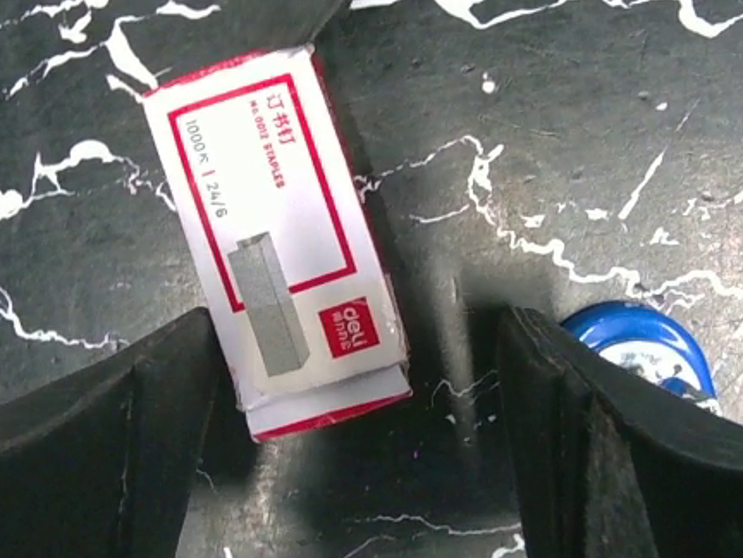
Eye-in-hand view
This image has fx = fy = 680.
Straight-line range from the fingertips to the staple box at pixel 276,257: 2.4 cm.
